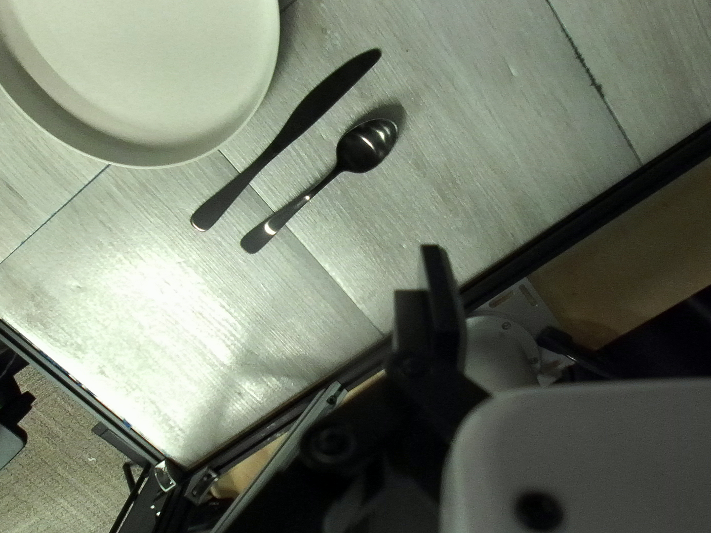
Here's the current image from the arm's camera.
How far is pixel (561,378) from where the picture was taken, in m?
0.577 meters
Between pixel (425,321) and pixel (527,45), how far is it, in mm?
411 millimeters
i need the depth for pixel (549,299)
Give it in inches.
21.9 inches
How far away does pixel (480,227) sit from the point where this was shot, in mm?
527 millimeters
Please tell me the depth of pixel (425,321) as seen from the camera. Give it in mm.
128 millimeters
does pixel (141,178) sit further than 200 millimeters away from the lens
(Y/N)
Y
